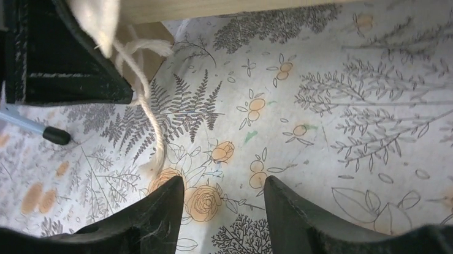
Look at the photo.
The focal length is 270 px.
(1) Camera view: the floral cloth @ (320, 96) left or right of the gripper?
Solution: right
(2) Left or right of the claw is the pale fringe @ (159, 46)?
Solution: left
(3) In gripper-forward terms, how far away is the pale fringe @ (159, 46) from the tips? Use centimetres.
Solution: 12.2
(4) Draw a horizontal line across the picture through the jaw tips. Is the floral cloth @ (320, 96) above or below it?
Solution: above
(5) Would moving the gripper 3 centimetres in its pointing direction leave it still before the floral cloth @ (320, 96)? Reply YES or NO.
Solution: YES
